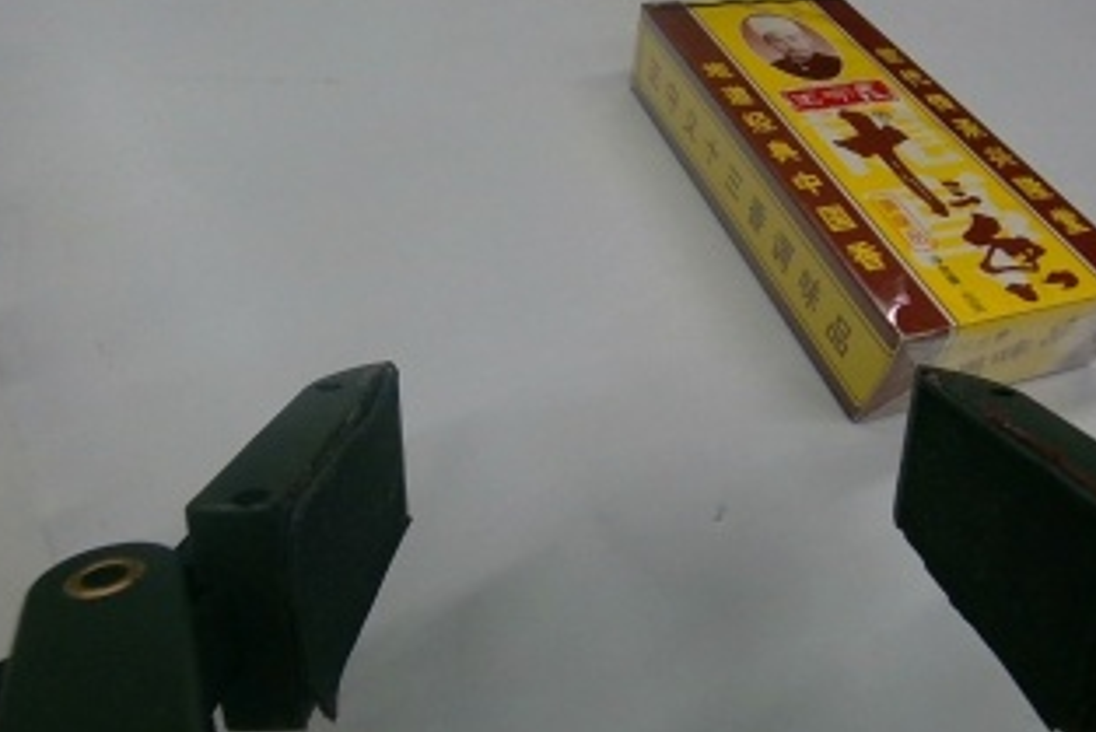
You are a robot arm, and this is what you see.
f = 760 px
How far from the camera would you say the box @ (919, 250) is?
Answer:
0.139 metres.
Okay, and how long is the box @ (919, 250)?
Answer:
0.122 metres.
